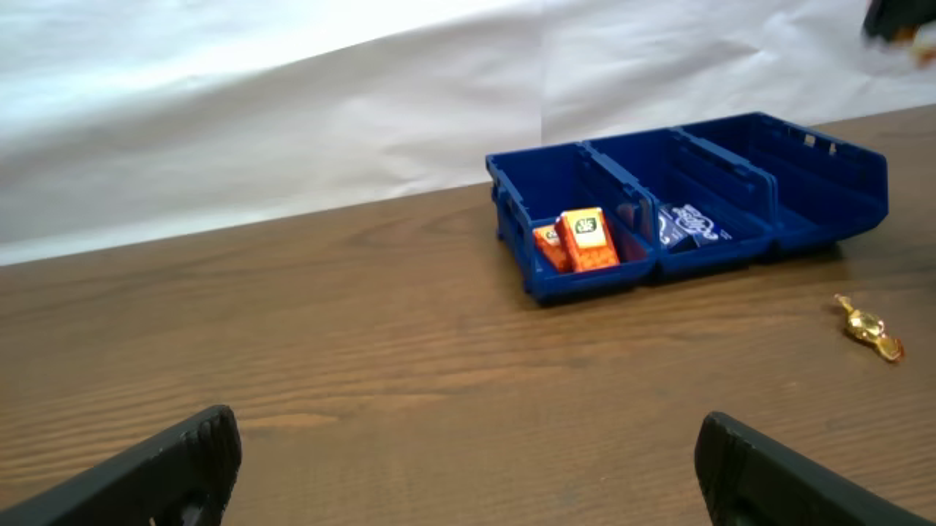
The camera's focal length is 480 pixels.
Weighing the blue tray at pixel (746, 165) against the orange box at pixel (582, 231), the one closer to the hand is the orange box.
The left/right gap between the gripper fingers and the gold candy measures 265 mm to the right.
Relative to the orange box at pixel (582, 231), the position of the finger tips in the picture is lower.
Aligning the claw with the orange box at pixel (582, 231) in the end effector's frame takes 84 mm to the right and 78 mm down.
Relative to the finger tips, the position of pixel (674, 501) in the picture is lower.
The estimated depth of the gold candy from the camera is 320 mm.
